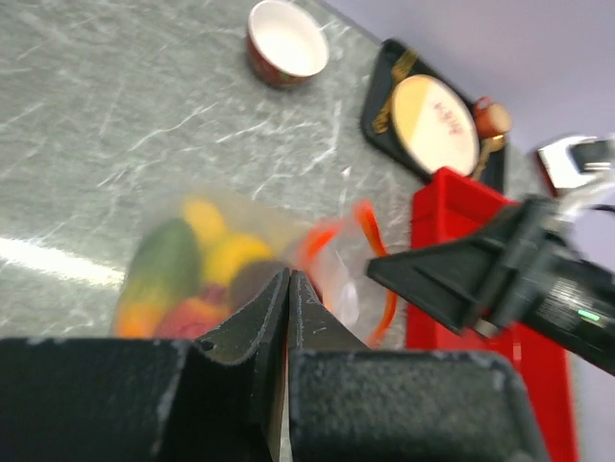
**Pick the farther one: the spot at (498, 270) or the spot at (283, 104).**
The spot at (283, 104)

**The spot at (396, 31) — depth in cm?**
67.7 centimeters

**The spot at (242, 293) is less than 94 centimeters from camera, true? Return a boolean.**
True

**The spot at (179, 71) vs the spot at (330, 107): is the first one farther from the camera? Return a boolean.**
False

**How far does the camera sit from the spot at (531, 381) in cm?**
60.5 centimeters

